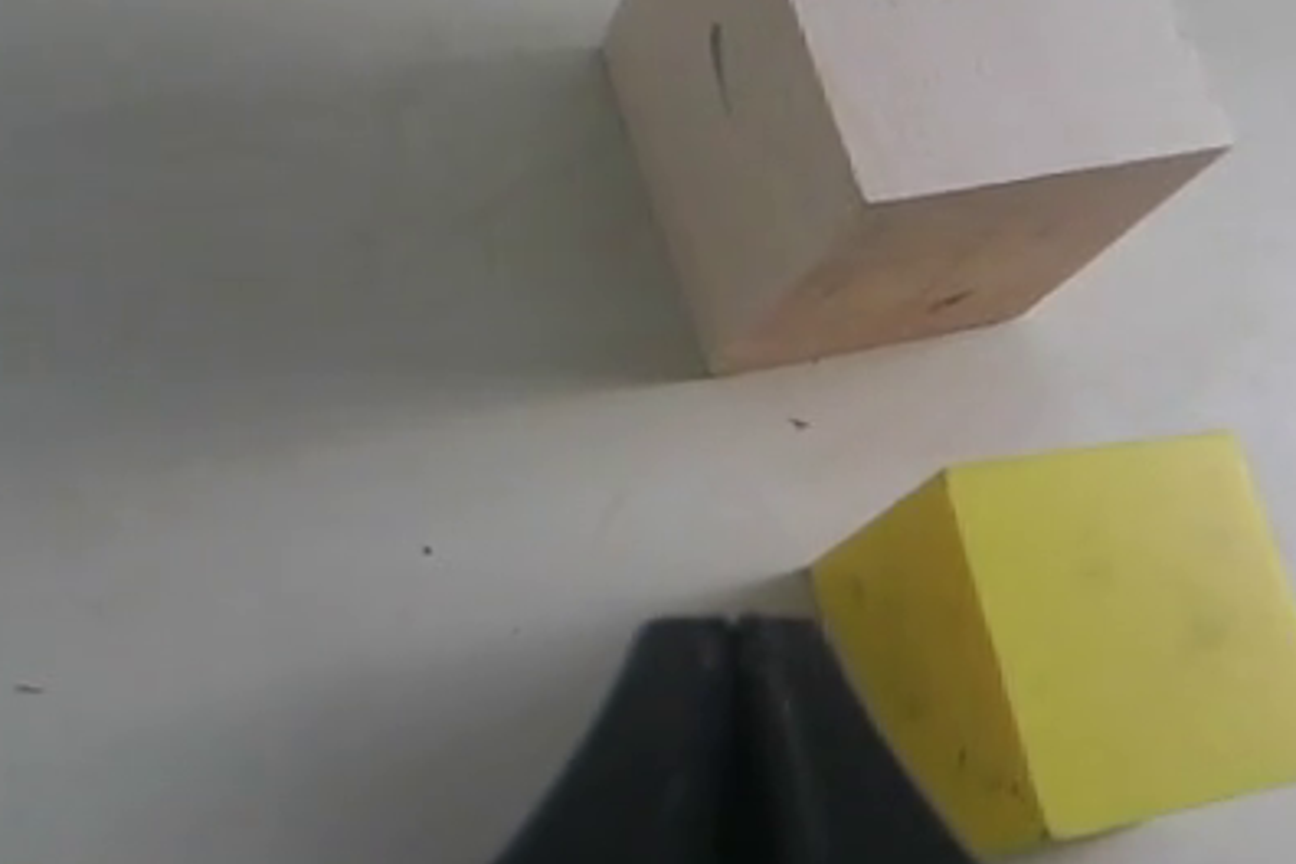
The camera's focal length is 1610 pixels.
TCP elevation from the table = 17.1 cm
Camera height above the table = 28.6 cm
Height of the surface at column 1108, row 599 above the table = 6.1 cm
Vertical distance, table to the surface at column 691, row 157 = 2.6 cm
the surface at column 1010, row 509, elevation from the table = 6.1 cm
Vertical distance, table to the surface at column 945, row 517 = 5.8 cm
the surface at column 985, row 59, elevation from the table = 8.0 cm
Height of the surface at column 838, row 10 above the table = 8.0 cm
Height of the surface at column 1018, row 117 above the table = 8.0 cm
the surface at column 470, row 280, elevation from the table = 0.0 cm
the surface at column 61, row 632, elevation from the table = 0.0 cm
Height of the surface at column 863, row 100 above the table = 8.0 cm
